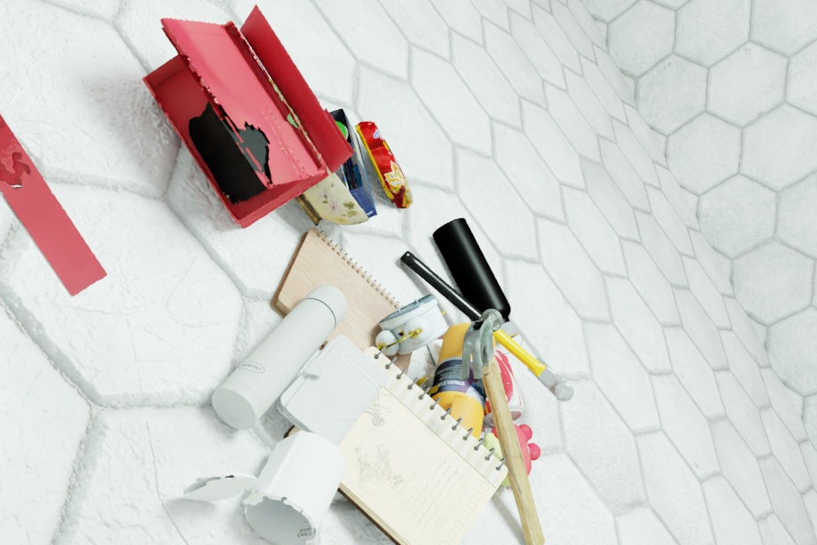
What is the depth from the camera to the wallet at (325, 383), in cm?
90.0
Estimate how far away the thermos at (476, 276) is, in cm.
132.9
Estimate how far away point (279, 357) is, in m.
0.88
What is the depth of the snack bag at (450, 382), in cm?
118.8
